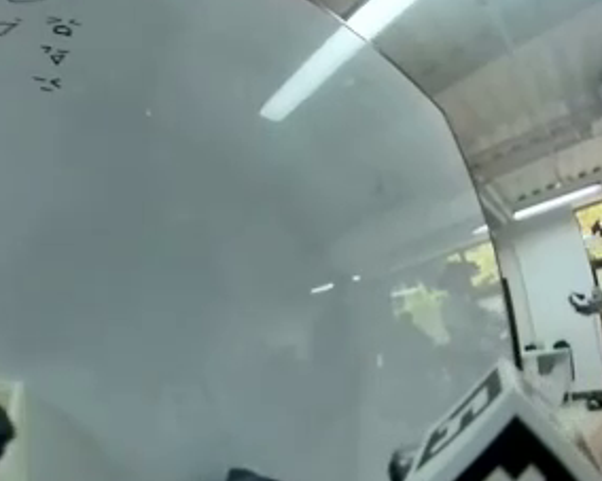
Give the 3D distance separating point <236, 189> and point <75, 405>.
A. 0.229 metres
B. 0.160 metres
A
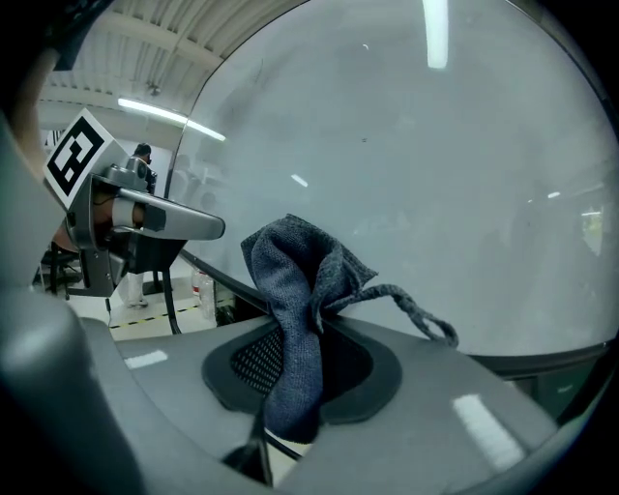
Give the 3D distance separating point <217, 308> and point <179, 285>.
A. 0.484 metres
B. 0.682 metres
B
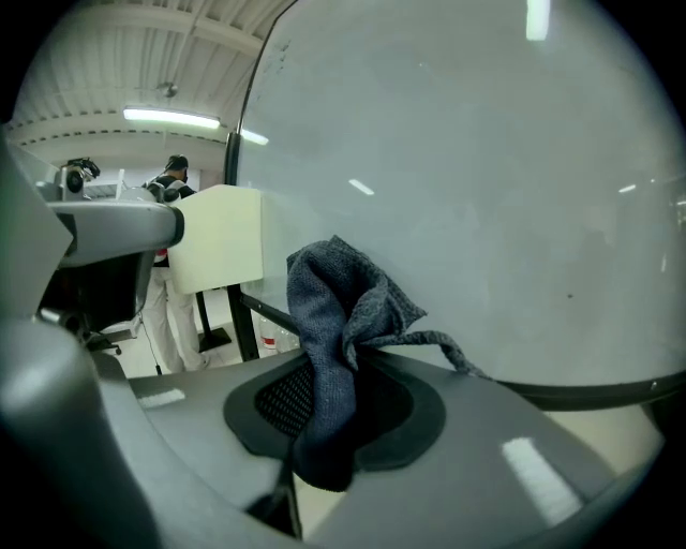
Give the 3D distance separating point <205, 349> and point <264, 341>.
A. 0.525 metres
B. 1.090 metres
A
